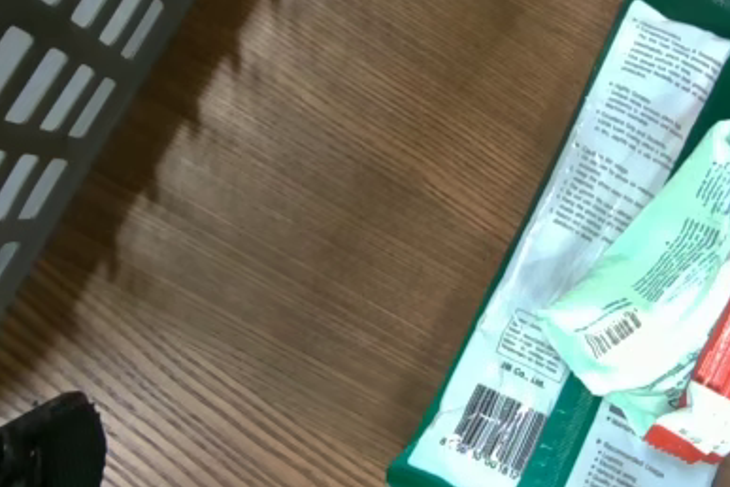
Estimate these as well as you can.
Determine whether the green packet seen at 529,465 lies to the right or left of the gripper in image coordinates. -> right
In the camera frame, which vertical direction should the end effector take to reach the green packet seen at 529,465: down or up? -> down
